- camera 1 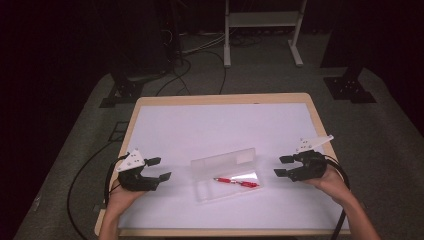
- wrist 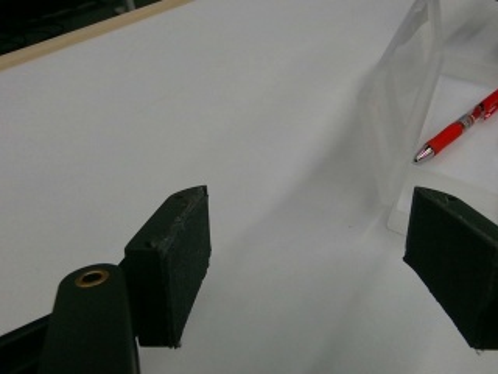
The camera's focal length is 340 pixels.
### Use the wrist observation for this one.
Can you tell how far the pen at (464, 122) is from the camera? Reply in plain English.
Looks like 247 mm.

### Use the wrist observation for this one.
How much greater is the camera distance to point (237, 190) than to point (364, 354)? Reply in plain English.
I'd say 75 mm.

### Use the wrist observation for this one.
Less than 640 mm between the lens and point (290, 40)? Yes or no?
yes

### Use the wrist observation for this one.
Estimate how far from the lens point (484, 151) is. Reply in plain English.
Point (484, 151) sits about 241 mm away.

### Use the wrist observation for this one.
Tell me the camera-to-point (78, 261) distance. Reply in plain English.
Roughly 201 mm.

